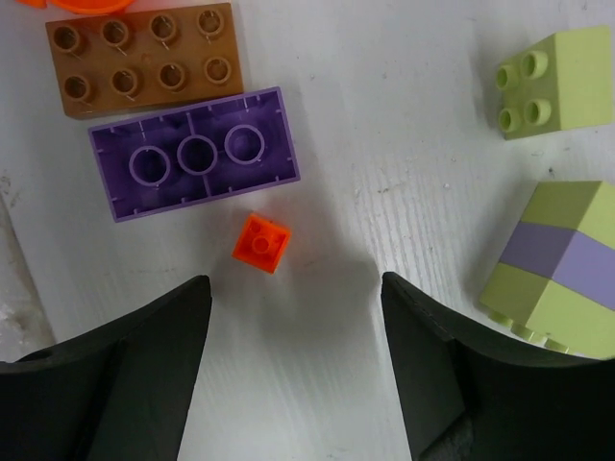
Going straight to the small orange lego @ (x=263, y=239) from the small pale yellow-green plastic brick @ (x=555, y=85), does the wrist move toward the image's right or left side?
A) right
B) left
B)
Does a leftward nudge carry the small pale yellow-green plastic brick @ (x=555, y=85) toward the centre or away from the centre of the image?
A) away from the centre
B) toward the centre
B)
